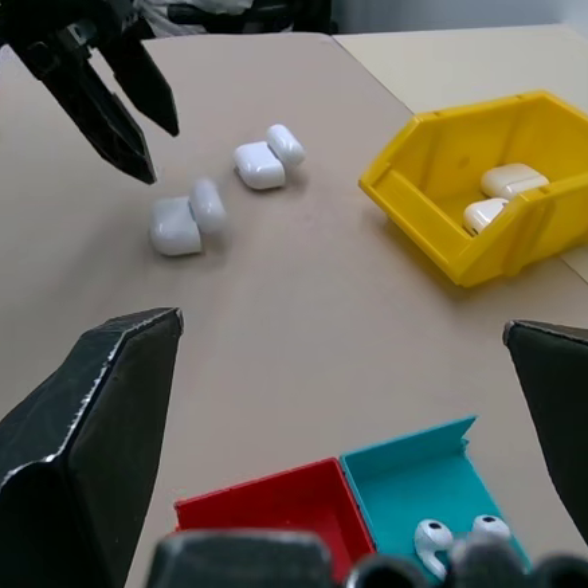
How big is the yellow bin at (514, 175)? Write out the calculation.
Physical size: about 13.7 cm
Opposite edges: (448, 109), (582, 243)
Size in pixels = sqrt((582 - 448)^2 + (243 - 109)^2) = 190 px
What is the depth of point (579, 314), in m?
0.34
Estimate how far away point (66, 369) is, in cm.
6.8
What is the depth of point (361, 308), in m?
0.33
